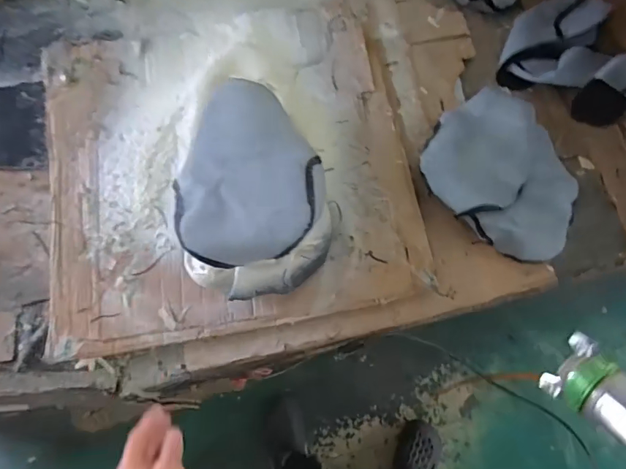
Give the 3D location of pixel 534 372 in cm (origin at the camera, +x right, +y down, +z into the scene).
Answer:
(67.7, 42.2, 128.1)

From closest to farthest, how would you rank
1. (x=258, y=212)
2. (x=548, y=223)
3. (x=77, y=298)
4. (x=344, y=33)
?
(x=258, y=212), (x=548, y=223), (x=77, y=298), (x=344, y=33)

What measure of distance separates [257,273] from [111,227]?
0.935 feet

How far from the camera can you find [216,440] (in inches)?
53.34

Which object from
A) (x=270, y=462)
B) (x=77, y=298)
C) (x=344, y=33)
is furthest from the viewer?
(x=270, y=462)

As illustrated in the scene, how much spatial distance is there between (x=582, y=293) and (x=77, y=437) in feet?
5.193

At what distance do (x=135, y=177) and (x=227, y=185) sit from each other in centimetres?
26.7

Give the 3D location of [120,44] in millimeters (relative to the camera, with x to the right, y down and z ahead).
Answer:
(-344, -345, 850)

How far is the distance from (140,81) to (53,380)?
1.695 feet

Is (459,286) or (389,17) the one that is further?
(389,17)

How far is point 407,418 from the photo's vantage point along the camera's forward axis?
1.317 metres

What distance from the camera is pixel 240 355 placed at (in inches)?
27.71

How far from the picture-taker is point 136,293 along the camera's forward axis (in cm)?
72.5

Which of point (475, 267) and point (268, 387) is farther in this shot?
point (268, 387)

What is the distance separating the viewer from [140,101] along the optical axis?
0.811m

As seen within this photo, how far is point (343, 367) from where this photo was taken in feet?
4.497

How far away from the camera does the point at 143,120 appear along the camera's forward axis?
31.57 inches

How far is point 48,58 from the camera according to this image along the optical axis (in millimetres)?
856

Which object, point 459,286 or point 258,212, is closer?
point 258,212

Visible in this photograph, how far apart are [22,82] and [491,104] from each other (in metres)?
0.847

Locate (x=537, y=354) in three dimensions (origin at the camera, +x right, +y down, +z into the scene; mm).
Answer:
(688, 369, 1285)

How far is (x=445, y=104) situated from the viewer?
0.778 m

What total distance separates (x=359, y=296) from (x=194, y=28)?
58.6 cm
